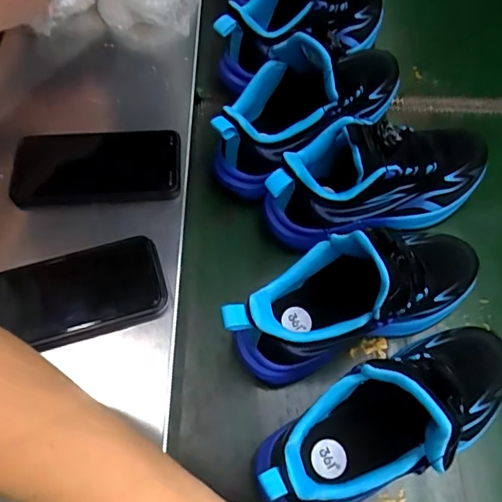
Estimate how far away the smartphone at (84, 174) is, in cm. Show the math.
Edge pixels: (11, 173), (180, 165)
Physical size parallel to the image plane: about 17.2 cm
Size in pixels = sqrt((180 - 11)^2 + (173 - 165)^2) = 169 px
Focal length: about 490 px
Depth = focal length * physical size / size in pixels = 490 * 17.2 / 169 = 49.9 cm
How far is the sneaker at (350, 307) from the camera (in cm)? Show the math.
Edge pixels: (234, 342), (472, 247)
Physical size parallel to the image plane: about 20.9 cm
Size in pixels = sqrt((472 - 234)^2 + (342 - 247)^2) = 256 px
Depth = focal length * physical size / size in pixels = 490 * 20.9 / 256 = 40.0 cm
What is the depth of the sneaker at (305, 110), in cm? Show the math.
Edge pixels: (214, 172), (390, 55)
Physical size parallel to the image plane: about 20.9 cm
Size in pixels = sqrt((390 - 214)^2 + (172 - 55)^2) = 211 px
Depth = focal length * physical size / size in pixels = 490 * 20.9 / 211 = 48.5 cm
